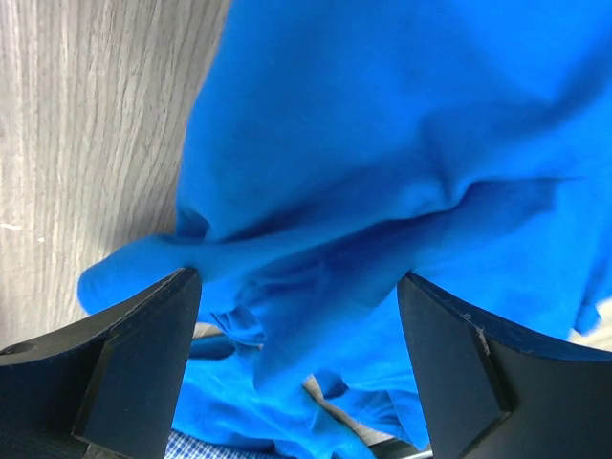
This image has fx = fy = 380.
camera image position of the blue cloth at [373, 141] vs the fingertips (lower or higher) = higher
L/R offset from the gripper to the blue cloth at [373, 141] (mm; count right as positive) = 26
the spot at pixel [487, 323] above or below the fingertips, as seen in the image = below
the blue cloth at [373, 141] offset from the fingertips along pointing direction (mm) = 21
